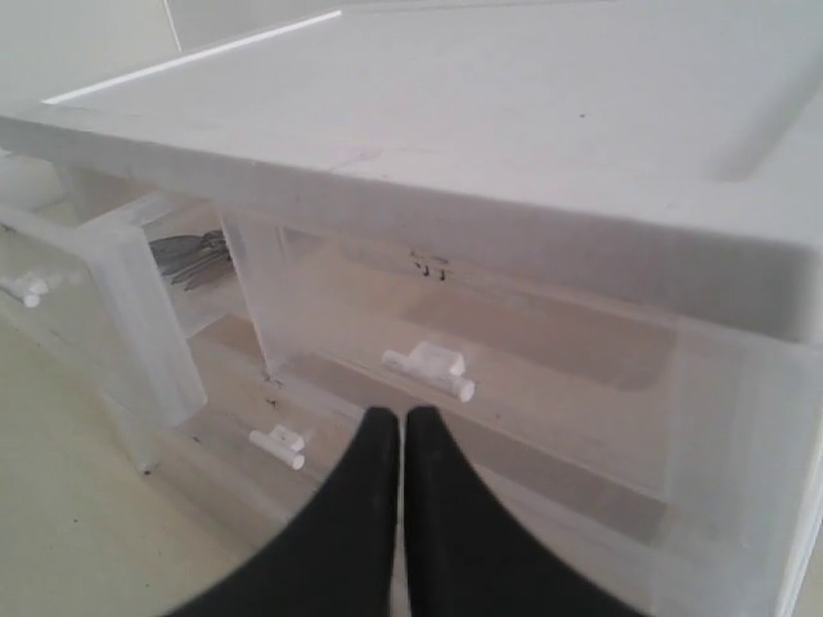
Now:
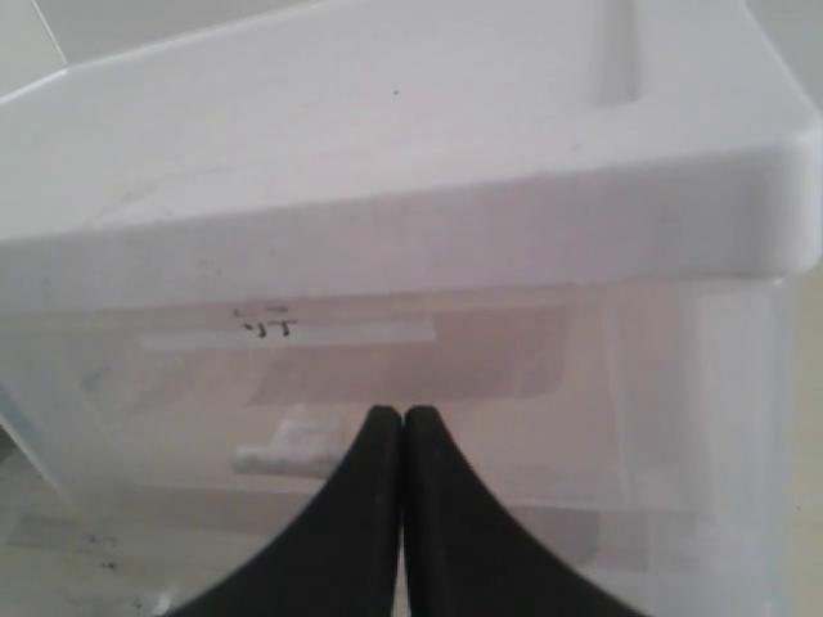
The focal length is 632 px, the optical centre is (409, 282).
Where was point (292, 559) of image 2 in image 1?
on the gripper
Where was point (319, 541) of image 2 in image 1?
on the gripper
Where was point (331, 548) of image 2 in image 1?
on the gripper
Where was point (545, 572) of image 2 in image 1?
on the gripper
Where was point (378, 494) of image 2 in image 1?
on the gripper
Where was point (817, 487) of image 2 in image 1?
out of view
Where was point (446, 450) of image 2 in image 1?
on the gripper
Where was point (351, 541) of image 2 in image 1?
on the gripper
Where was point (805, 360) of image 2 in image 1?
out of view
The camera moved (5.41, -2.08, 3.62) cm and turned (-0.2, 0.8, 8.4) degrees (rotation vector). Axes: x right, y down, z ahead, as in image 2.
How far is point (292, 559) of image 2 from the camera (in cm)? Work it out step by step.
Same point in image 1: it moves with the camera, so can't triangulate
Depth ≈ 7.0 cm
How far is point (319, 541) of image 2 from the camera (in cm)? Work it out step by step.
Same point in image 1: it moves with the camera, so can't triangulate
Depth ≈ 7.3 cm
